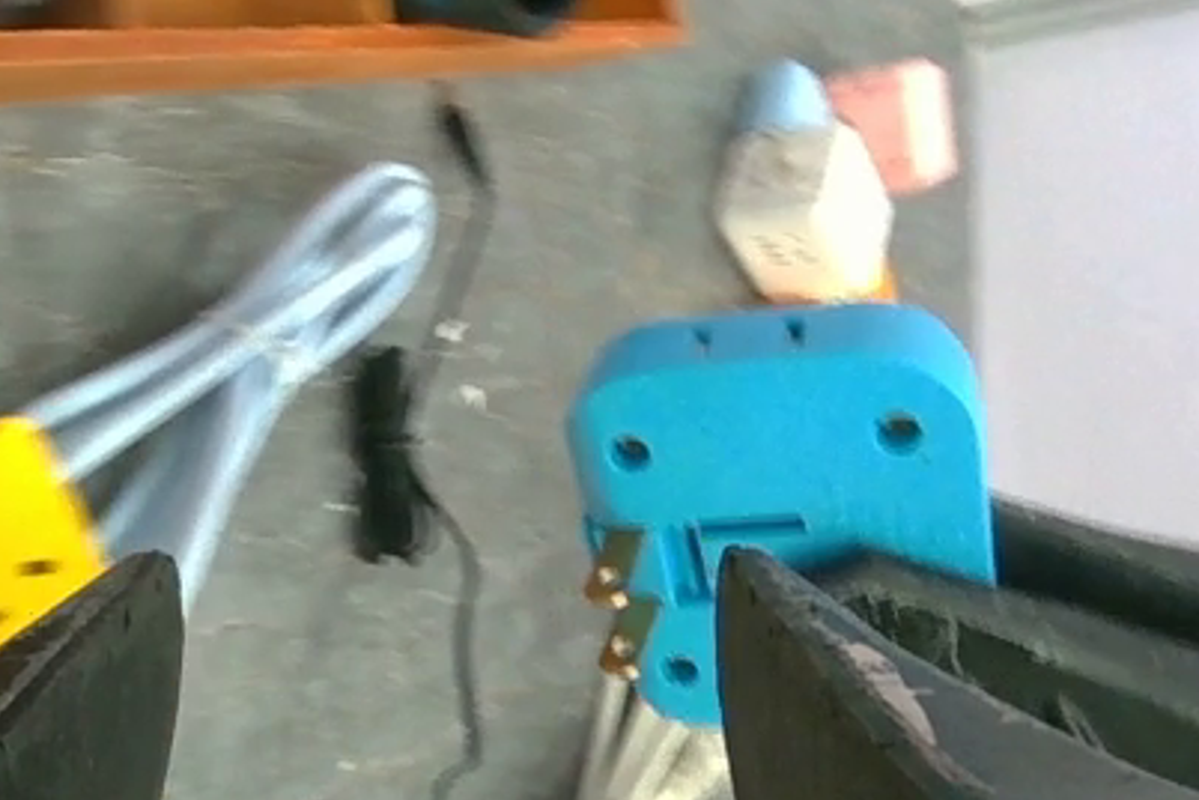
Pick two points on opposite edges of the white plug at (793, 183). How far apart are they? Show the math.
Actual size ≈ 7.4 cm
Edges: (720, 183), (884, 183)
Size in the image = 884 - 720 = 164 px
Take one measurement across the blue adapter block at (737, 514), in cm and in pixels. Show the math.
Actual size ≈ 5.7 cm
Edges: (586, 538), (984, 477)
Size in the image = sqrt((984 - 586)^2 + (538 - 477)^2) = 403 px
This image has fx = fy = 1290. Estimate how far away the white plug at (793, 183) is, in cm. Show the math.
Depth = focal length * actual size / size in the image = 1290 * 7.4 / 164 = 58.2 cm
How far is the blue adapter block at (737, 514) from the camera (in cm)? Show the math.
Depth = focal length * actual size / size in the image = 1290 * 5.7 / 403 = 18.2 cm
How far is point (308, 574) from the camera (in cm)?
37.1
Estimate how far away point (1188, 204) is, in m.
0.878
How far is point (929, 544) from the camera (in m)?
0.175
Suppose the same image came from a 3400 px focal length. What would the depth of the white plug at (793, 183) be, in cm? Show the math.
Depth = focal length * actual size / size in the image = 3400 * 7.4 / 164 = 153.4 cm
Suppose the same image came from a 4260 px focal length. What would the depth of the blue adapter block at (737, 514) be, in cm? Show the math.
Depth = focal length * actual size / size in the image = 4260 * 5.7 / 403 = 60.3 cm
